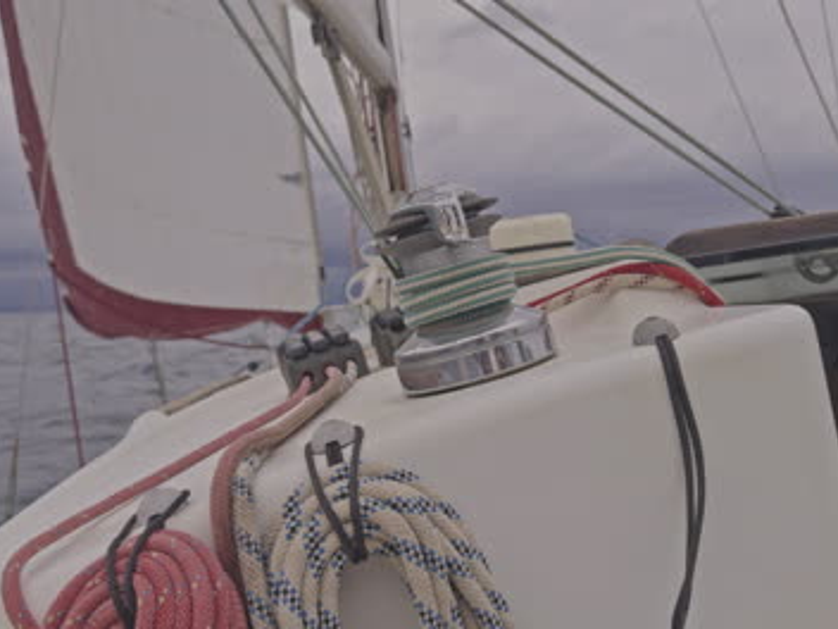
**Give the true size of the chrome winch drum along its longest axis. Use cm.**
Roughly 16.0cm

